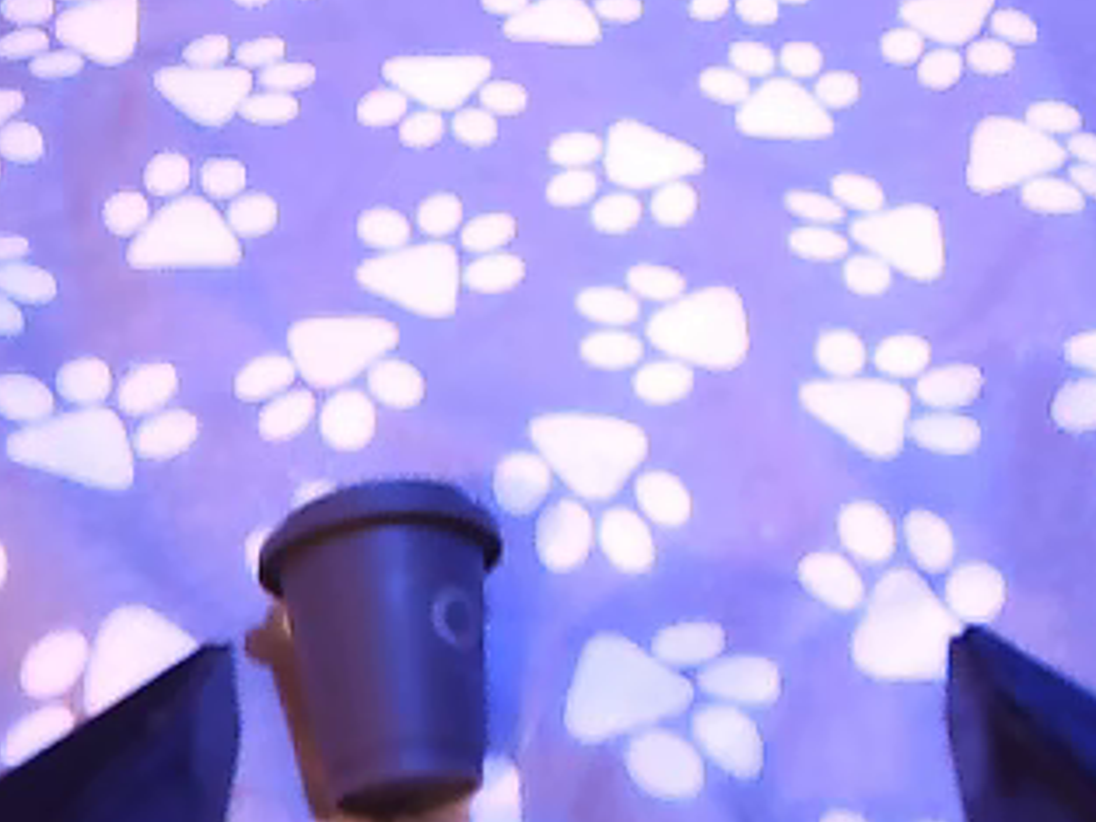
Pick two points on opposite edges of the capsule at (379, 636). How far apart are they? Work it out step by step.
True size ≈ 4.6 cm
Endpoints: (379, 480), (379, 816)
Size in the image = 816 − 480 = 336 px
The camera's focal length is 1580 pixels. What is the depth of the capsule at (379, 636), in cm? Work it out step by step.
Depth = focal length × true size ÷ size in the image = 1580 × 4.6 ÷ 336 = 21.6 cm
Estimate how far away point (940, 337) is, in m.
0.286
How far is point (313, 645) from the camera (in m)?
0.221
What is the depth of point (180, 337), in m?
0.285
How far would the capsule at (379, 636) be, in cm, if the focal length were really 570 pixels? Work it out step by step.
Depth = focal length × true size ÷ size in the image = 570 × 4.6 ÷ 336 = 7.8 cm
